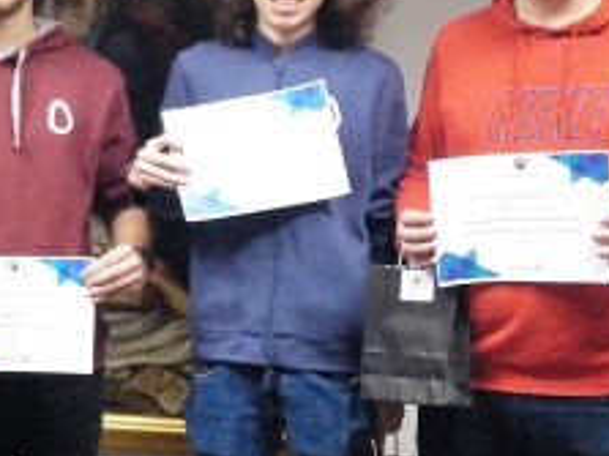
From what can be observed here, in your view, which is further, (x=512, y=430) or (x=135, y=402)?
(x=135, y=402)

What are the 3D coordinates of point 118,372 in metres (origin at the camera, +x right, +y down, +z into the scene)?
(-0.48, 0.37, 3.24)

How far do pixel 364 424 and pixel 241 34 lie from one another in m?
0.73

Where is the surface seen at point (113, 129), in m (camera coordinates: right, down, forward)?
(-0.36, -0.19, 2.38)

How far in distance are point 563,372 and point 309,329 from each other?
43cm

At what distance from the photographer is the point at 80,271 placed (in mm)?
2235

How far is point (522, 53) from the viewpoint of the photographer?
6.81ft

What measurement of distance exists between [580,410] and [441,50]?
2.18 ft

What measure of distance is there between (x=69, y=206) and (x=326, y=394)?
0.58 metres

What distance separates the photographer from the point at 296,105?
2122 millimetres

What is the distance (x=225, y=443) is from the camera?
217 centimetres

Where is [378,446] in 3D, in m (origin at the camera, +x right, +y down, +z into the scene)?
(0.14, 0.41, 2.37)

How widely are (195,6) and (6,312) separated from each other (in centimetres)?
118

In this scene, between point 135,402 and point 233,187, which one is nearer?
point 233,187

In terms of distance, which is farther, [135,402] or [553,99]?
[135,402]

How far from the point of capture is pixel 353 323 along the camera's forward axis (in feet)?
7.09

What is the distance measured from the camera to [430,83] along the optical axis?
2227 millimetres

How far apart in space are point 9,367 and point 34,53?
58cm

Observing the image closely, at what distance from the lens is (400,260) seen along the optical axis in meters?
2.23

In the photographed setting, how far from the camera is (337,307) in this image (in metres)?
2.14

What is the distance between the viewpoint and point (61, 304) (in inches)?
87.4
